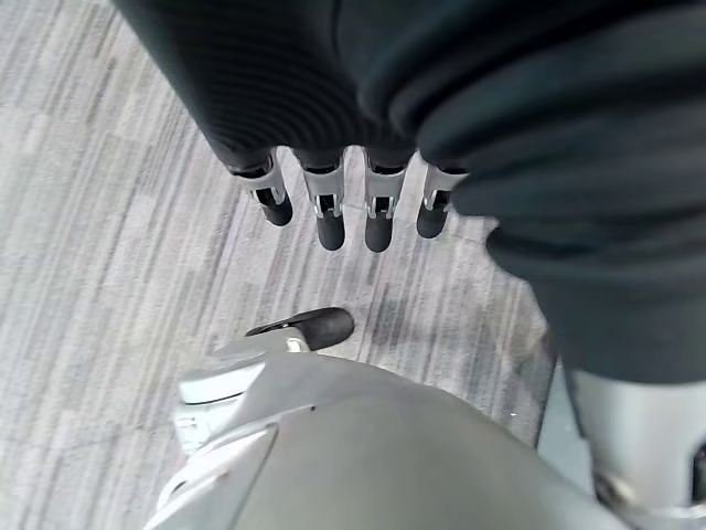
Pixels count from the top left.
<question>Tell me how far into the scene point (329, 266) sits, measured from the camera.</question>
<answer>That's 53 cm.</answer>
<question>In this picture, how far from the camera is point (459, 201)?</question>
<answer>Looks like 6 cm.</answer>
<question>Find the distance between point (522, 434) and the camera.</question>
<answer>Looks like 53 cm.</answer>
